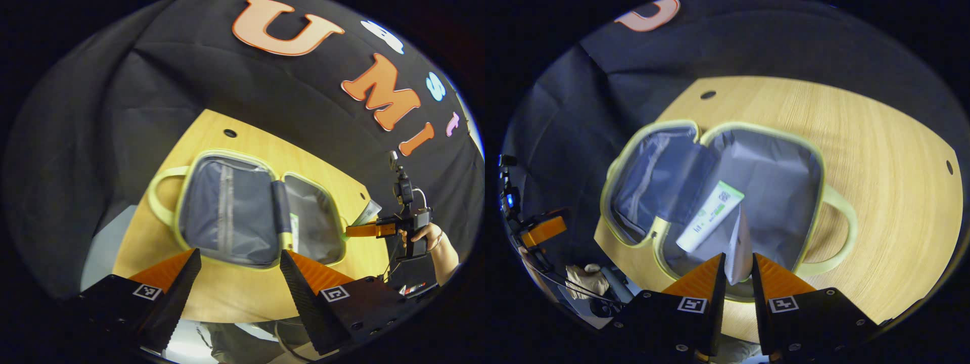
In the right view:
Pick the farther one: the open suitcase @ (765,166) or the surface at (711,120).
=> the surface at (711,120)
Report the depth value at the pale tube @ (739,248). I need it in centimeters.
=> 11.0 cm
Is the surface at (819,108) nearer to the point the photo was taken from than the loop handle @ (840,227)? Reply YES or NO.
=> NO
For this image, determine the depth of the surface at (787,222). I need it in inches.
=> 10.1 in
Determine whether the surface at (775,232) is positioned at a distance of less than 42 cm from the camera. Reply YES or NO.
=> YES
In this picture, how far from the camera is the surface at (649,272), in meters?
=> 0.322 m
